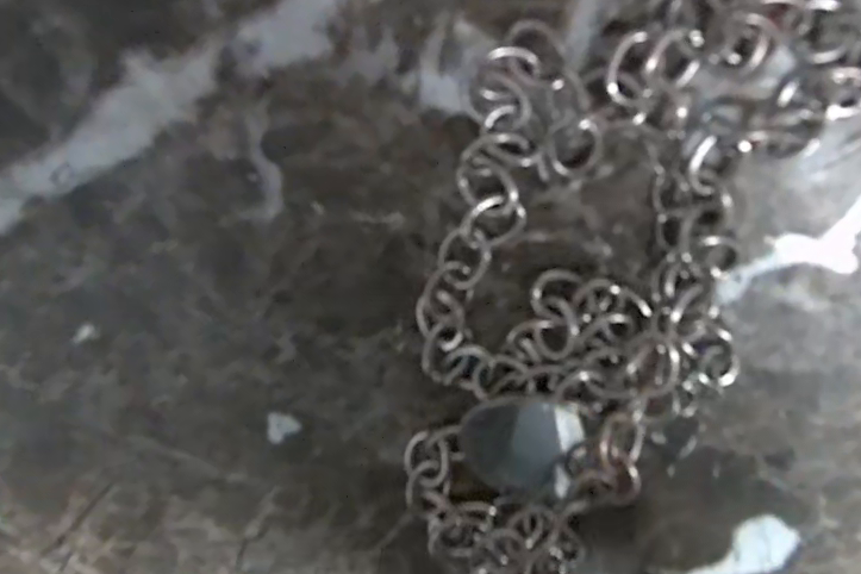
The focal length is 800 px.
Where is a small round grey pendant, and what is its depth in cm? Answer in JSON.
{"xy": [516, 435], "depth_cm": 9.5}
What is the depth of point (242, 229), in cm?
8.7
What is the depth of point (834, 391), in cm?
9.1
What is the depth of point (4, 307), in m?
0.092
